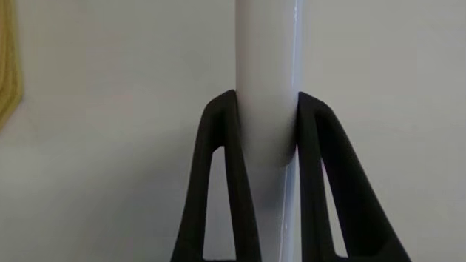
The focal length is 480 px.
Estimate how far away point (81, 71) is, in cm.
15.5
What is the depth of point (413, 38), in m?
0.178
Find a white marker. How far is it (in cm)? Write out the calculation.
Location: (268, 43)
Opposite edges: (237, 95), (297, 97)
Size in pixels = √((297 − 237)² + (97 − 95)²) = 60 px
Physical size ≈ 1.4 cm
Depth = focal length × physical size / size in pixels = 480 × 1.4 / 60 = 11.2 cm
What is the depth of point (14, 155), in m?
0.148
